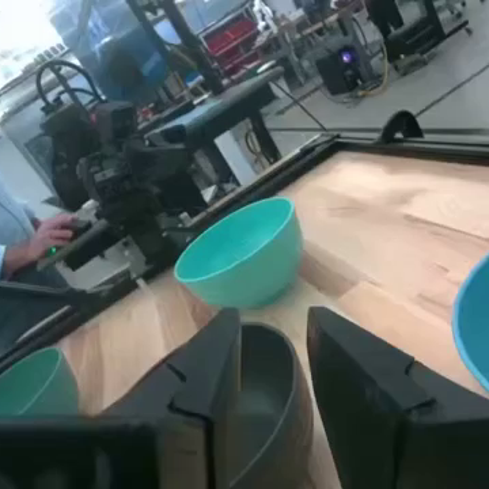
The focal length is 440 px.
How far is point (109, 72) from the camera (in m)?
1.150
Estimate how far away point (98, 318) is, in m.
0.735
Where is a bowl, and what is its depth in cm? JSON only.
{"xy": [237, 265], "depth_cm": 41.2}
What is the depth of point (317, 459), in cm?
28.3
